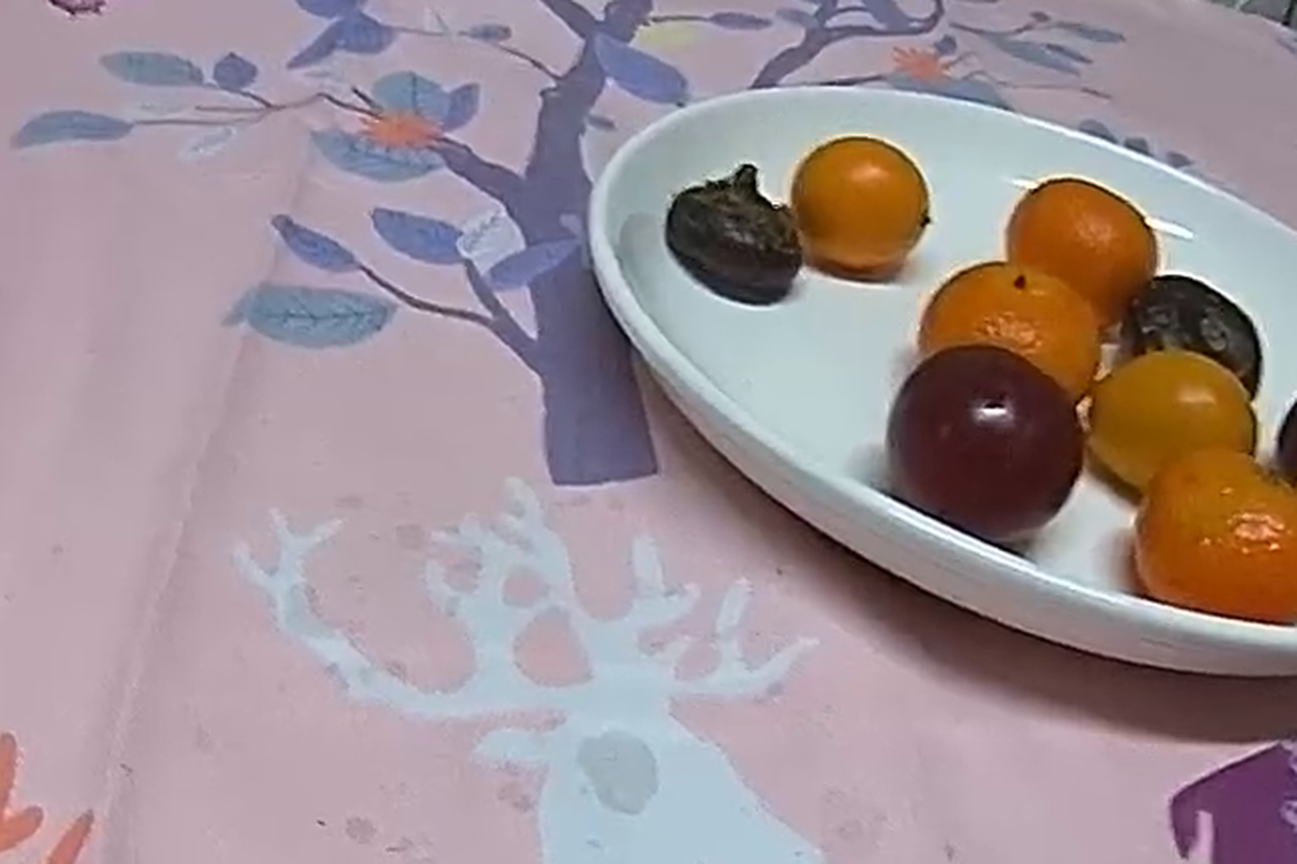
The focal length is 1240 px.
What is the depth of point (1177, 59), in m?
0.593
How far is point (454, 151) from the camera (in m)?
0.358
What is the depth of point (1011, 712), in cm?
23.2
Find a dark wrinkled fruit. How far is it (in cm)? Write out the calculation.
Position in the image: (728, 235)
Opposite edges: (693, 187), (781, 296)
Size in the image = √((781 − 693)² + (296 − 187)²) = 140 px
True size ≈ 3.7 cm
Distance from the camera = focal length × true size ÷ size in the image = 1240 × 3.7 ÷ 140 = 32.8 cm
